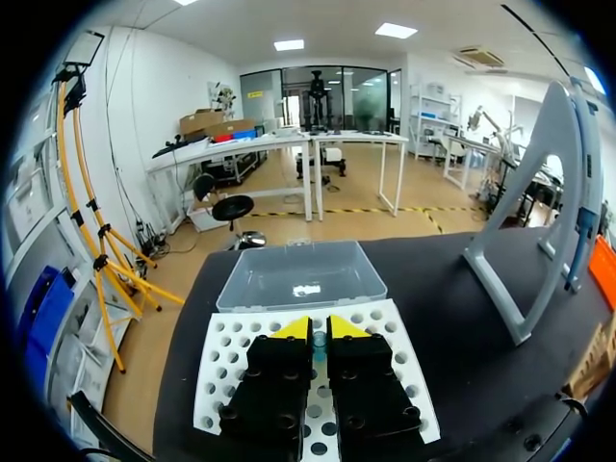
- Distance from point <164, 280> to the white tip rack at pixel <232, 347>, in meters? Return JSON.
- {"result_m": 1.64}
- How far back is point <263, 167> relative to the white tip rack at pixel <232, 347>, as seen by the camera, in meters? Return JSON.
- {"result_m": 3.27}
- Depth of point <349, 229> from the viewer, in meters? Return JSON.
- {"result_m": 1.71}
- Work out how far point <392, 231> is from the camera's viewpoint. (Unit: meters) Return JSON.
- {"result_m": 1.66}
